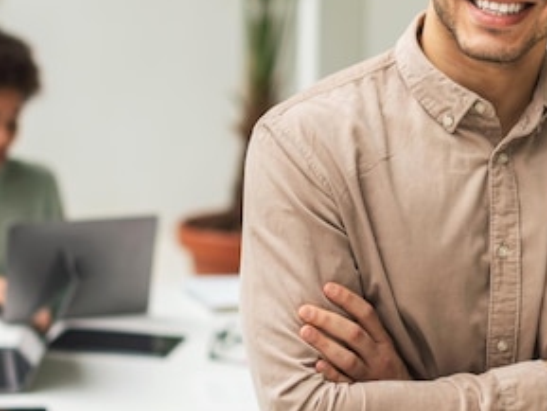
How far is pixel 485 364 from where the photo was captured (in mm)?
1677

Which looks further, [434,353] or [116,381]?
[116,381]

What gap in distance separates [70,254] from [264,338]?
1.31m

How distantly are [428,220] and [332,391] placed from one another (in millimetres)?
236

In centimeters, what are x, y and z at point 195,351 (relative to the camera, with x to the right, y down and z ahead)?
(-16, 31, 287)

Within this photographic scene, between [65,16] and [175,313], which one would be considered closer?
[175,313]

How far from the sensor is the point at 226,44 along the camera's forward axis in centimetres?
729

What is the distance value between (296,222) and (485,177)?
0.78 feet

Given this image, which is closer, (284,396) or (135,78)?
(284,396)

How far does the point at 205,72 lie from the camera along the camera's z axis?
7.29 m

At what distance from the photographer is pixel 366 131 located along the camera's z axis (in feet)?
5.42

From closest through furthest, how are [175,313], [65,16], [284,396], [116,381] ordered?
1. [284,396]
2. [116,381]
3. [175,313]
4. [65,16]

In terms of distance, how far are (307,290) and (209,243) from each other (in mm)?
3252

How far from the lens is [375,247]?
5.38ft

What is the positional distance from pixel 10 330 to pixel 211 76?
14.5ft

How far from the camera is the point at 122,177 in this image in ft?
23.9

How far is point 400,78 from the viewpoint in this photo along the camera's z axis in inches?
66.8

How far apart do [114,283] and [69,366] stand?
332 millimetres

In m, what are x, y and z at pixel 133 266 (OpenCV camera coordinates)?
(-0.31, 0.14, 3.04)

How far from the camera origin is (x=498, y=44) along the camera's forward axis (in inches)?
63.3

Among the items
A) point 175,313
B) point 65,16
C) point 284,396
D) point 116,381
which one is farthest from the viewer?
point 65,16

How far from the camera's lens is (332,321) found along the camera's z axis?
1.61 meters

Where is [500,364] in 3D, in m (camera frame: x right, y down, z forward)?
(0.28, 0.19, 1.68)
